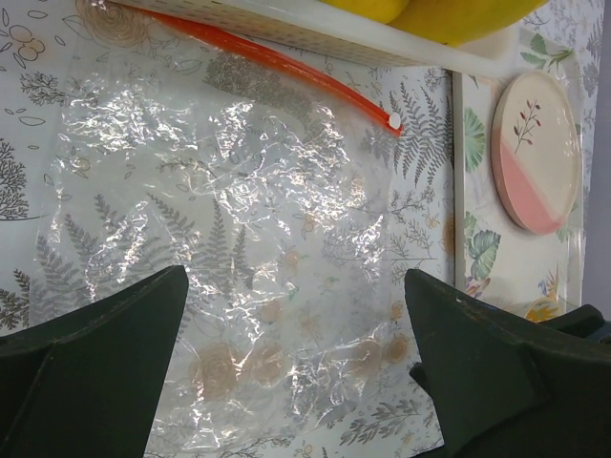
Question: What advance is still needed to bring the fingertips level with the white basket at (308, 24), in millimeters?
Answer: about 104 millimeters

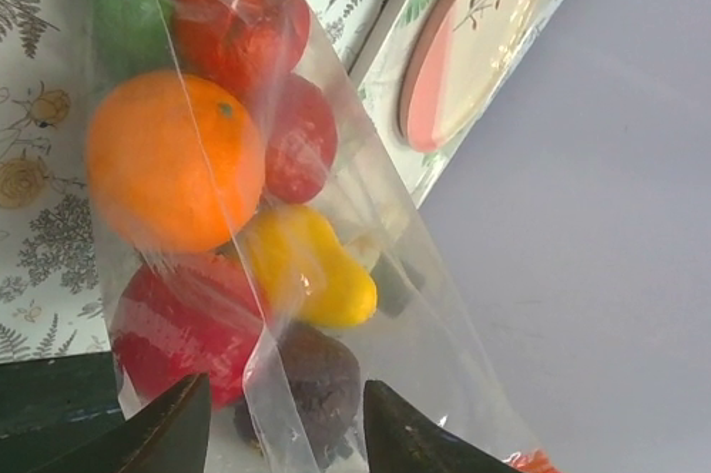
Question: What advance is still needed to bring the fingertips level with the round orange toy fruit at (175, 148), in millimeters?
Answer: about 95 millimeters

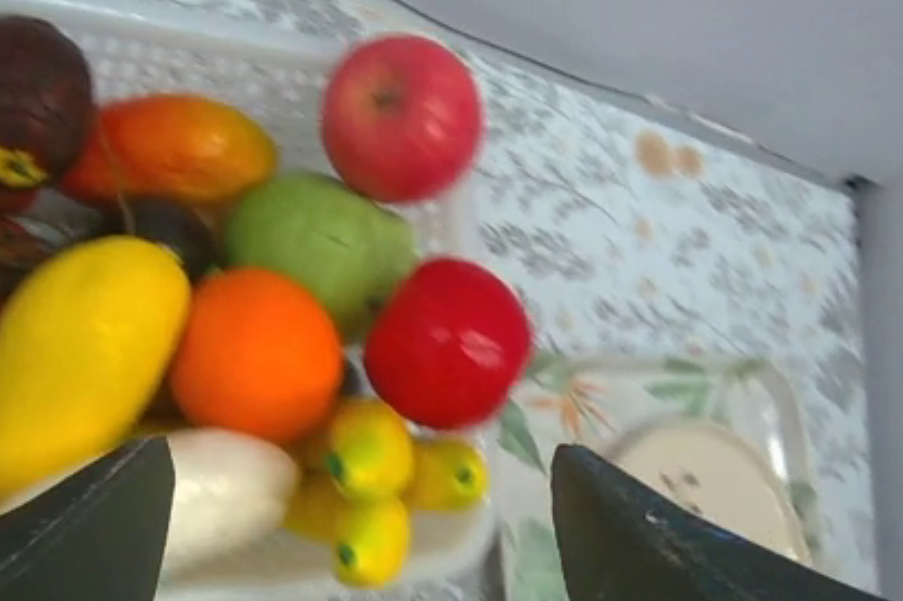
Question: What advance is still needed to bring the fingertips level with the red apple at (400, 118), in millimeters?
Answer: about 251 millimeters

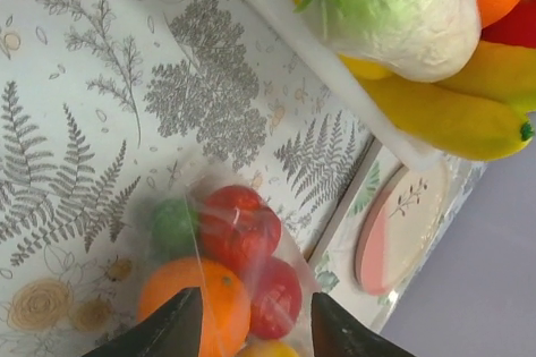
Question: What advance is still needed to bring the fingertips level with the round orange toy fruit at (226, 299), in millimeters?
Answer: about 67 millimeters

